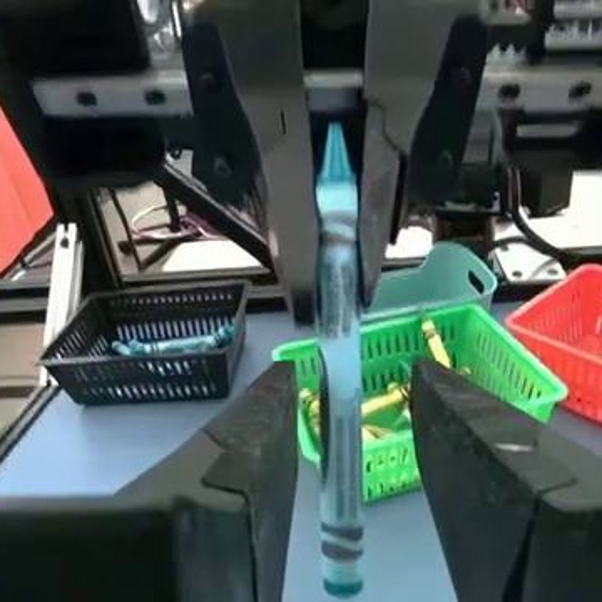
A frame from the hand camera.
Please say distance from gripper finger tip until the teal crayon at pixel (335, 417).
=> 0.007m
